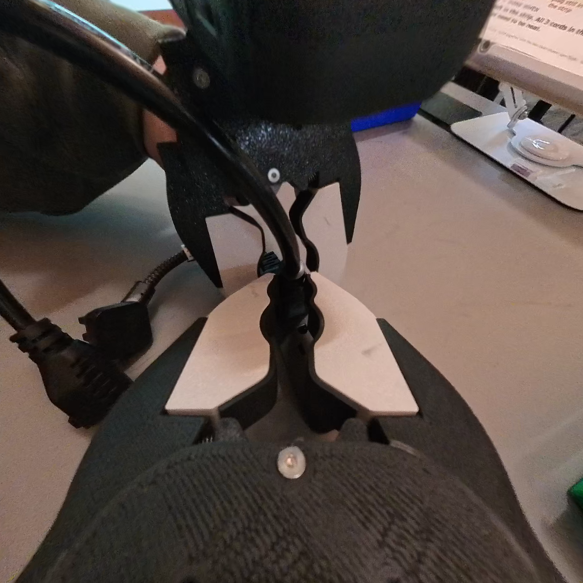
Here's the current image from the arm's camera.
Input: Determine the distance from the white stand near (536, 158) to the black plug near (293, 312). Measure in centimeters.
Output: about 43.7 centimeters
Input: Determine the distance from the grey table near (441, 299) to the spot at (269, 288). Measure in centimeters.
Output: about 17.9 centimeters
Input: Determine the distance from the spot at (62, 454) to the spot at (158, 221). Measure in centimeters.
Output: about 19.8 centimeters
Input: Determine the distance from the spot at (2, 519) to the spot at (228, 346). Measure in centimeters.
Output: about 17.2 centimeters
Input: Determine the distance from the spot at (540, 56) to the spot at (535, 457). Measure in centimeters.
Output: about 36.7 centimeters
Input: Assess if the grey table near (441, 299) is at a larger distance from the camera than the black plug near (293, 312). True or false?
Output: true
